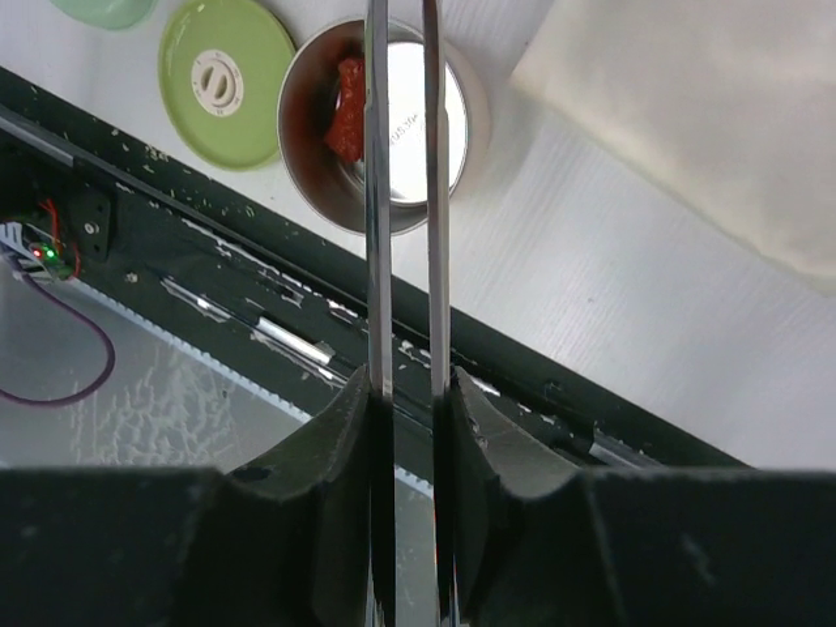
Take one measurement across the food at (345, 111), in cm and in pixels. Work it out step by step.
Physical size ≈ 5.9 cm
Edges: (344, 159), (347, 59)
Size in the image = √((347 - 344)² + (159 - 59)²) = 100 px
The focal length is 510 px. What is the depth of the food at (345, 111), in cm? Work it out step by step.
Depth = focal length × physical size / size in the image = 510 × 5.9 / 100 = 30.1 cm
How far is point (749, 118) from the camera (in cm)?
25.8
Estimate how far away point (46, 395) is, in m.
0.576
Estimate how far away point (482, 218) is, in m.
0.340
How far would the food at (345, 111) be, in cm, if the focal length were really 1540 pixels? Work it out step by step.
Depth = focal length × physical size / size in the image = 1540 × 5.9 / 100 = 90.9 cm
